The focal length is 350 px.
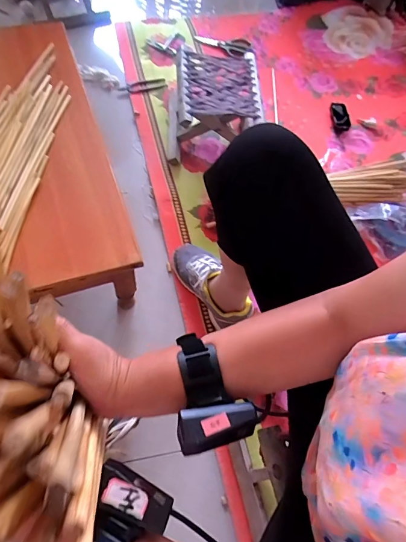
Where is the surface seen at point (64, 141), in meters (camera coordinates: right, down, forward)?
(-0.273, -0.254, 0.684)

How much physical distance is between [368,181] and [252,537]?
0.82 metres

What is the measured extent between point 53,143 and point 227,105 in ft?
1.40

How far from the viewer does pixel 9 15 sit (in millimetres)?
1191

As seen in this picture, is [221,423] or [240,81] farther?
[240,81]

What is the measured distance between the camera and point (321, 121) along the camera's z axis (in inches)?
42.86

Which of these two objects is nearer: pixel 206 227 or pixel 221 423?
pixel 221 423

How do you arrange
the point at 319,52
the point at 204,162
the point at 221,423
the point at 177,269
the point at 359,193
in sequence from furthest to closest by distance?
1. the point at 319,52
2. the point at 204,162
3. the point at 359,193
4. the point at 177,269
5. the point at 221,423

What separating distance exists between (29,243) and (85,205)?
0.12m

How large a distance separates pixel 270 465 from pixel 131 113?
977 mm

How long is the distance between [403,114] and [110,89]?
93.8 cm

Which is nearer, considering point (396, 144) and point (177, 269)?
point (177, 269)

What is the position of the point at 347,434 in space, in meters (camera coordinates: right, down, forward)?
(0.104, 0.118, 0.250)

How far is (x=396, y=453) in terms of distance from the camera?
0.668 feet

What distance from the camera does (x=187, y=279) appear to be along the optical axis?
0.79 m

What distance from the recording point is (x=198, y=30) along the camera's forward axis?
1.24 m

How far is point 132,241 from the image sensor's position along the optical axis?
603mm

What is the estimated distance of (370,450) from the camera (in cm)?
22.1

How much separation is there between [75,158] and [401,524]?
695 mm

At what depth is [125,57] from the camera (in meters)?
1.19

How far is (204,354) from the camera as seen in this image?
32.1 cm

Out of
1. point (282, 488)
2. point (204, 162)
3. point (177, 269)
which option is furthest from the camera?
point (204, 162)

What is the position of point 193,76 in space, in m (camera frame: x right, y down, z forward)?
(-0.025, -0.493, 0.896)
